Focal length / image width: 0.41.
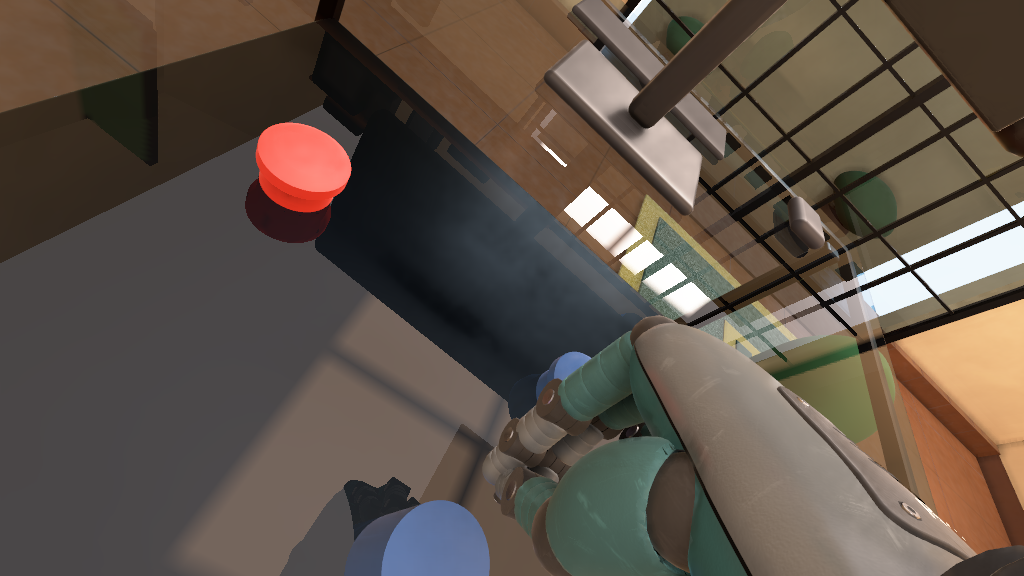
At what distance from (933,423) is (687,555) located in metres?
4.127

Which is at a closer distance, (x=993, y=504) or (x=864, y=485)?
(x=864, y=485)

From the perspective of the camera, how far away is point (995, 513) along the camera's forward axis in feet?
9.315

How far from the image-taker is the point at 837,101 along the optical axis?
2162 millimetres

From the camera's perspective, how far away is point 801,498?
0.229 ft

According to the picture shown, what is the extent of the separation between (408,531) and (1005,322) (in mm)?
3798

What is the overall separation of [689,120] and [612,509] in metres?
0.800

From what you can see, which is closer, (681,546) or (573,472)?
(681,546)

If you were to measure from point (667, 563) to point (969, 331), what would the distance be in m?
3.806

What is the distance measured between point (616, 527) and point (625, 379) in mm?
56

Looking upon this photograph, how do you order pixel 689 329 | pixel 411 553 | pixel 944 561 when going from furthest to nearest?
pixel 411 553 > pixel 689 329 > pixel 944 561

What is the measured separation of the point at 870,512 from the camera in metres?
0.068

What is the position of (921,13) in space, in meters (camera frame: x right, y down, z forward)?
(0.394, -0.264, 0.429)

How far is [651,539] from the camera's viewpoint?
89 mm

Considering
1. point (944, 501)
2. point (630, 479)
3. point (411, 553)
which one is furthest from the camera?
point (944, 501)

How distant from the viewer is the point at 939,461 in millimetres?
2722

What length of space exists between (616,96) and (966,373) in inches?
145.32

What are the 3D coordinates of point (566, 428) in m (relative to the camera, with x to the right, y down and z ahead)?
(0.020, 0.051, 0.162)

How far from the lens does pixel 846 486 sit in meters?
0.072

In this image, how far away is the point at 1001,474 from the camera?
2987 mm

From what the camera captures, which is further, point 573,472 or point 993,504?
point 993,504

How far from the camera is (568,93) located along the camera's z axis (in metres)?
0.544

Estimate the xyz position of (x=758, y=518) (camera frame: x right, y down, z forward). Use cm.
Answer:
(3.9, 3.6, 7.0)
